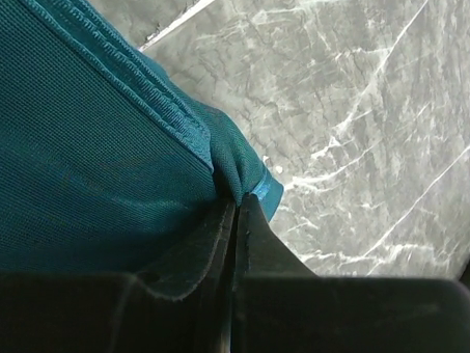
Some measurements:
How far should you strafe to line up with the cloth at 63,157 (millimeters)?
43 to the left
